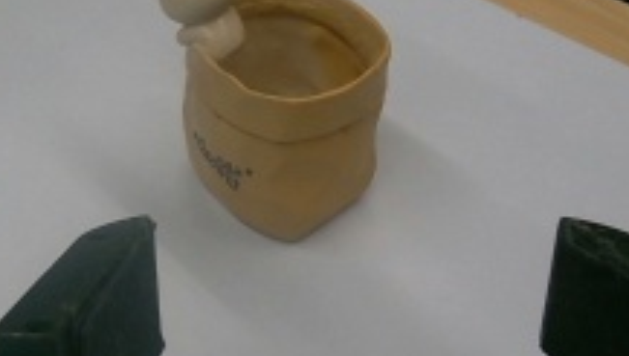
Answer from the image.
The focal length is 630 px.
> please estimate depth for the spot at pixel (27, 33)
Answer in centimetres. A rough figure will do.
Maybe 36 cm.
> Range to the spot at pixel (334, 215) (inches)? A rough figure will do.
Its depth is about 11 in.
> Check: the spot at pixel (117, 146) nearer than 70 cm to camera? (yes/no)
Yes
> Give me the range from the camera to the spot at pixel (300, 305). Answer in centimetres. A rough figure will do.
Somewhere near 24 cm.
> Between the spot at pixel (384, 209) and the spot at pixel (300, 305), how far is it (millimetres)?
Estimated: 62 mm.
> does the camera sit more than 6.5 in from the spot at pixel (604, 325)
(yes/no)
No
